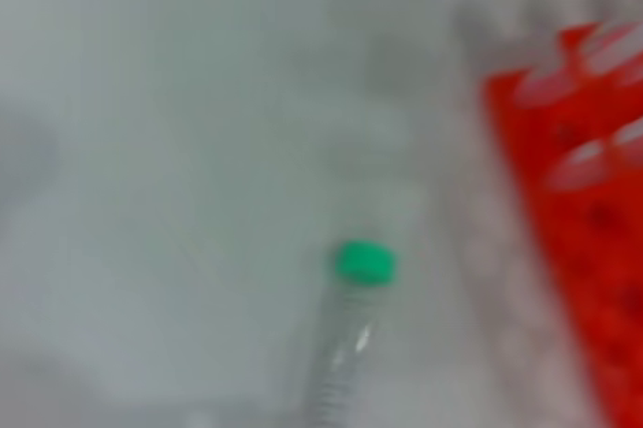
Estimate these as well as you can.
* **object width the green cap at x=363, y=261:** 24 millimeters
